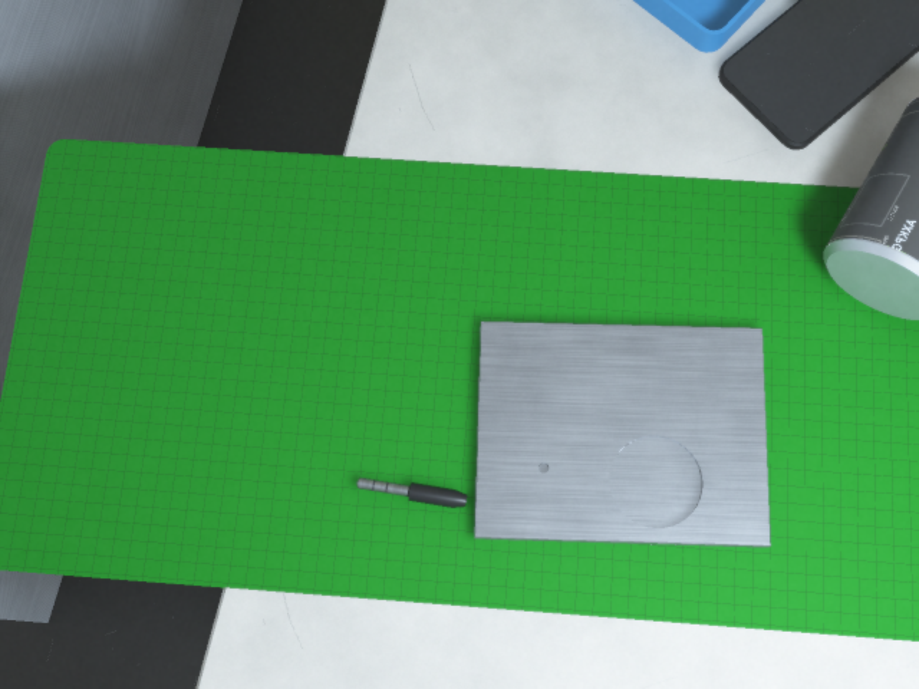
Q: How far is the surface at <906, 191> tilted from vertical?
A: 62 degrees
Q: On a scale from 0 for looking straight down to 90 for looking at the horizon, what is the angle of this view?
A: 15 degrees
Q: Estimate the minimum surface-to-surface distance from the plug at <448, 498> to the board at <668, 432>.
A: 0.005 m
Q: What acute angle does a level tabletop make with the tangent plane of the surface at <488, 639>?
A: 0 degrees
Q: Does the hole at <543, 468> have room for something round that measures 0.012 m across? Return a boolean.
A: false
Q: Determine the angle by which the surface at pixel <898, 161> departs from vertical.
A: 40 degrees
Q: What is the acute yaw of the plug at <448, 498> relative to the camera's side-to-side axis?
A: 10 degrees
